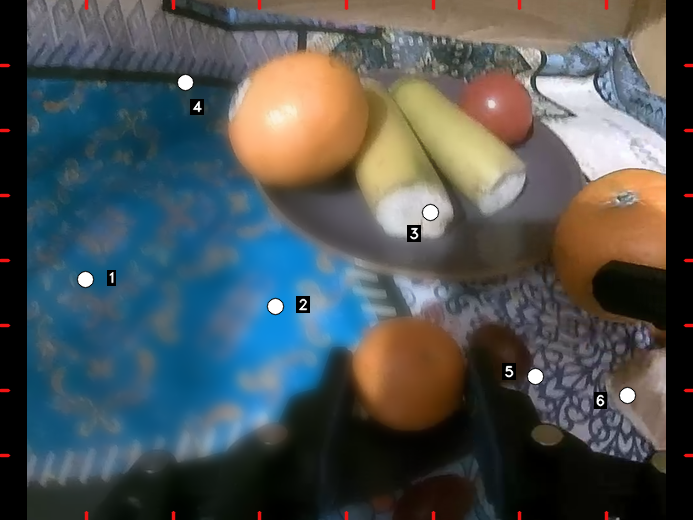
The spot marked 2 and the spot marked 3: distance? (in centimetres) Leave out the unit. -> 7.9
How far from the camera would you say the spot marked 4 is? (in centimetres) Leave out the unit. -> 22.7
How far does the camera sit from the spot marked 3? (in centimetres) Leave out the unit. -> 17.6
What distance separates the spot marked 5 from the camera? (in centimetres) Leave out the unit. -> 14.4
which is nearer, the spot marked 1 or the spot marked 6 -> spot marked 6
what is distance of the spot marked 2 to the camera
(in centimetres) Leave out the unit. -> 16.9
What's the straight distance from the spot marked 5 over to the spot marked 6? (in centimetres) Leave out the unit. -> 4.2
